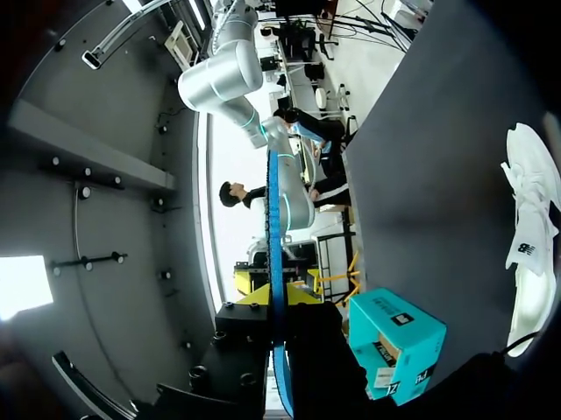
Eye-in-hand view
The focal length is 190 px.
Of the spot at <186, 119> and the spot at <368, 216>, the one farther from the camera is the spot at <186, 119>.
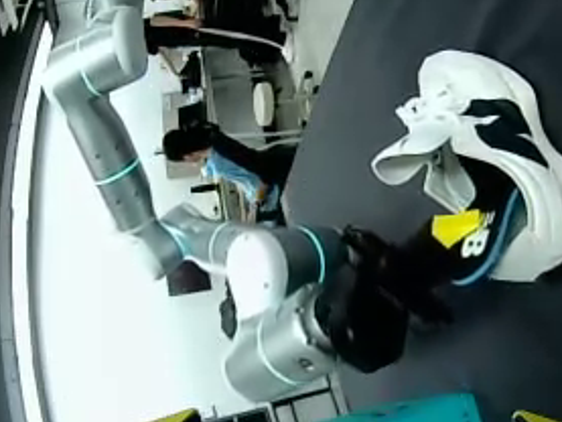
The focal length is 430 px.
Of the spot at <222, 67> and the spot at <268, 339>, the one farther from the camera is the spot at <222, 67>.
